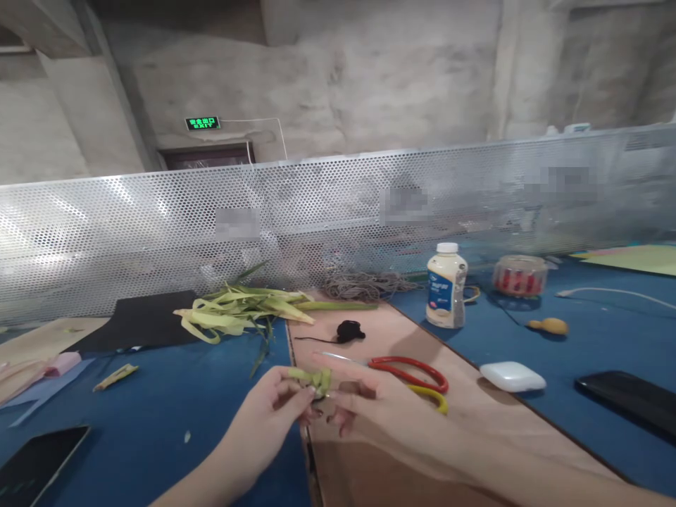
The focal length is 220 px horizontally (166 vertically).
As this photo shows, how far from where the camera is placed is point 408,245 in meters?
0.768

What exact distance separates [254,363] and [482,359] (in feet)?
1.201

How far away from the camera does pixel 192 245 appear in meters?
0.552

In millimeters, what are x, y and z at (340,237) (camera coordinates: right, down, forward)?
(0, -64, 674)

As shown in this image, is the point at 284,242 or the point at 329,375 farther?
the point at 284,242

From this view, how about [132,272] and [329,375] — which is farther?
[132,272]

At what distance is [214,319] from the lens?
17.50 inches

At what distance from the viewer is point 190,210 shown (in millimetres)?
524

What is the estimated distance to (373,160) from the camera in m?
0.628

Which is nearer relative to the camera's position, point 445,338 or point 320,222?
point 445,338

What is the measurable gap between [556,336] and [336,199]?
22.01 inches

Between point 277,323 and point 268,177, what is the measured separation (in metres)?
0.487

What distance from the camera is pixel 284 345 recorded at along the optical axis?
0.421 metres

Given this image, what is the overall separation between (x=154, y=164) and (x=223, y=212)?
2.246 m

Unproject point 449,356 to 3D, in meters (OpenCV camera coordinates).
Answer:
(0.174, 0.223, 0.413)

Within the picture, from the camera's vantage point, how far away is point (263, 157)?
2.179m

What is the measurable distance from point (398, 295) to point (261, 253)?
1.324 ft

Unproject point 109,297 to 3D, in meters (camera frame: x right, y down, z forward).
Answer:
(-0.665, 0.172, 0.523)

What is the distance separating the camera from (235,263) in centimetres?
60.0

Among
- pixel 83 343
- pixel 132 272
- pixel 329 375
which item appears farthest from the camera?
pixel 132 272

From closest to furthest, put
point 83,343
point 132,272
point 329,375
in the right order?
point 329,375 → point 83,343 → point 132,272

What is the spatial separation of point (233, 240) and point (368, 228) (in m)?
0.397

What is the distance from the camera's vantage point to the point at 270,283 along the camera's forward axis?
2.147 feet
